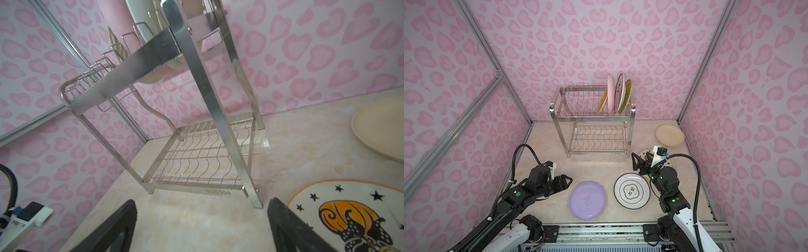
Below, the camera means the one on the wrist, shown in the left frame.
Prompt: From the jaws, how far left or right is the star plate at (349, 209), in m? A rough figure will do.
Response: Something like 0.26 m right.

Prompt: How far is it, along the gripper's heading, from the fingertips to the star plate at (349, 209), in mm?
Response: 91 mm forward.

